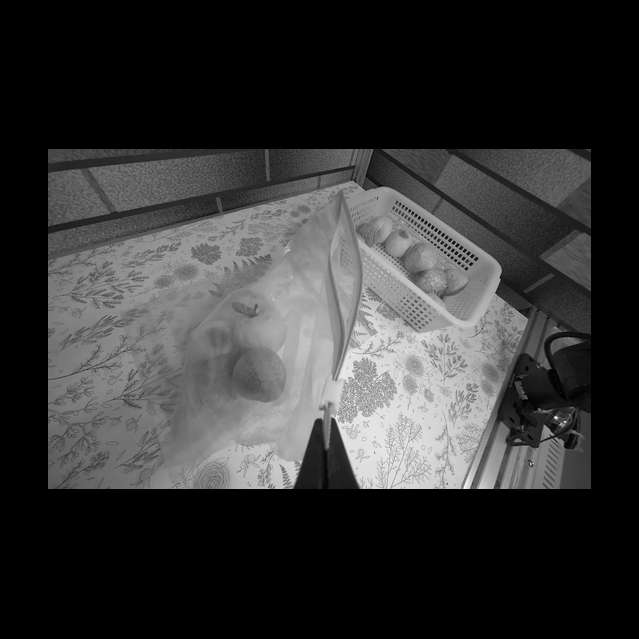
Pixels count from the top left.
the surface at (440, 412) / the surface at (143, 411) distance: 46.5 centimetres
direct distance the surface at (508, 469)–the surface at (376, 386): 24.8 centimetres
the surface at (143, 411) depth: 25.8 centimetres
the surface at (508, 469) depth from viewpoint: 31.8 centimetres
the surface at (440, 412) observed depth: 34.1 centimetres
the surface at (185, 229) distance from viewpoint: 43.3 centimetres
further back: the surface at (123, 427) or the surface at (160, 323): the surface at (160, 323)
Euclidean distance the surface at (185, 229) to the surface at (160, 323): 23.2 centimetres
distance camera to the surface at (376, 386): 34.1 centimetres
